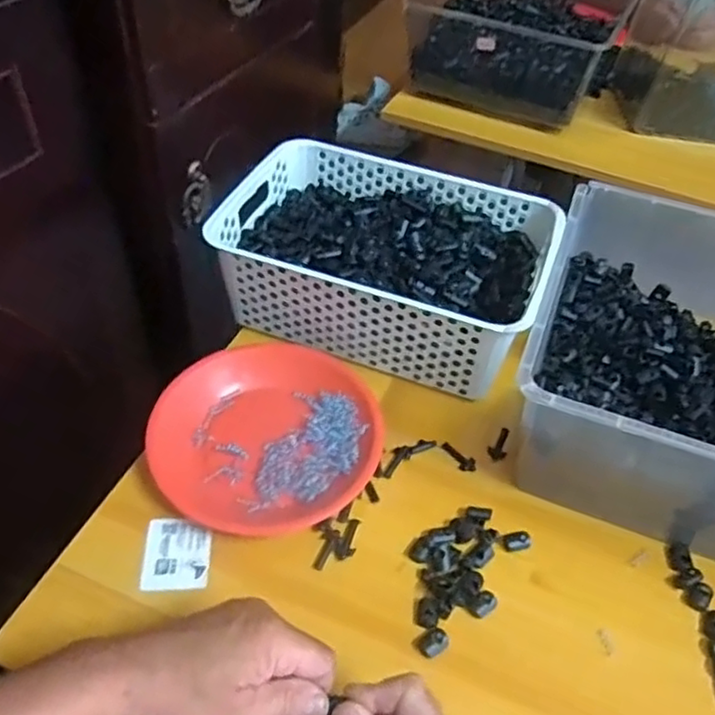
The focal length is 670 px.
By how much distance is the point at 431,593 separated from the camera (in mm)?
502

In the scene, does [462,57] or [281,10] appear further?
[462,57]

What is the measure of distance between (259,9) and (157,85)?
16.3 cm

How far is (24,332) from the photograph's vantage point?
61.8cm

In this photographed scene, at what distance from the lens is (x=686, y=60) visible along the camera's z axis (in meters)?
1.21

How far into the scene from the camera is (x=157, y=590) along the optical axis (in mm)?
493

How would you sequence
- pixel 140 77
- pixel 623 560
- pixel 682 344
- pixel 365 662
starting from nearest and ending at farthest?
pixel 365 662 → pixel 623 560 → pixel 140 77 → pixel 682 344

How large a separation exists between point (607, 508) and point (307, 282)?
32.0cm

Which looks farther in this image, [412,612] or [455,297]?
[455,297]

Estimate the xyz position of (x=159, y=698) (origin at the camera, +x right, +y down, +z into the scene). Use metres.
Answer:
(-0.105, 0.182, 0.356)

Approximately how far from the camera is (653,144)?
1013 mm

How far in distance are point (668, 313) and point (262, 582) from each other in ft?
1.56

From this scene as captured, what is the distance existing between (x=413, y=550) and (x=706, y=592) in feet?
0.74

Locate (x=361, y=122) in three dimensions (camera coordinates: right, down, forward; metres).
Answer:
(0.010, -0.640, 1.817)

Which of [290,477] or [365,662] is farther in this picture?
[290,477]

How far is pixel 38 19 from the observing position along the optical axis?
50.7cm

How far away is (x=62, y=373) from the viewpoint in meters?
0.66

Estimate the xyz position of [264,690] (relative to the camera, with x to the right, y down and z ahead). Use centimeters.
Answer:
(-5.2, 18.8, 37.7)

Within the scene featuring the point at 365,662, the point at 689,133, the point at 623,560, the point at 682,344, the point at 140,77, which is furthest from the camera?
the point at 689,133

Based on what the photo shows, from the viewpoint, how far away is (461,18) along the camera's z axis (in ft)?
3.43

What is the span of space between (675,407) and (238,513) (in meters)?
0.39

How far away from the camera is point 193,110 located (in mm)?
661

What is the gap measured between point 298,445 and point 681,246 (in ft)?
1.39
